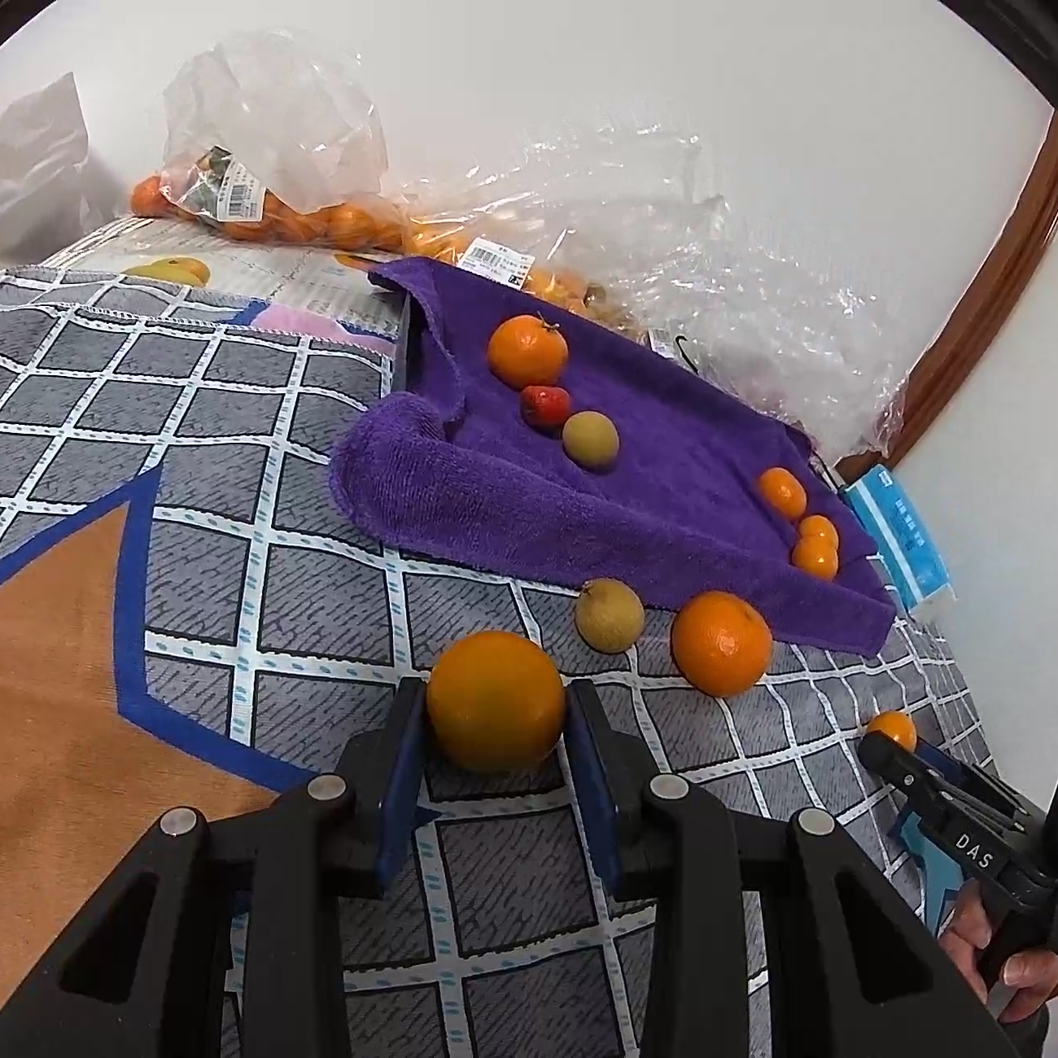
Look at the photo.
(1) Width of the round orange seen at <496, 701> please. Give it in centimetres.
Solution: 3.1
